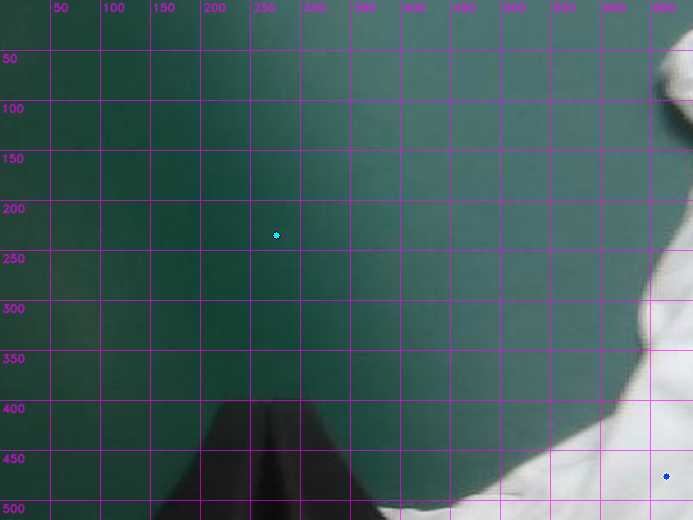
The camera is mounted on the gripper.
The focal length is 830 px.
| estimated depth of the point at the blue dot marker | 37.3 cm. |
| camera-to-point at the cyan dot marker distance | 48.2 cm. |
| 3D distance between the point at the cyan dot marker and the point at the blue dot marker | 23.1 cm. |
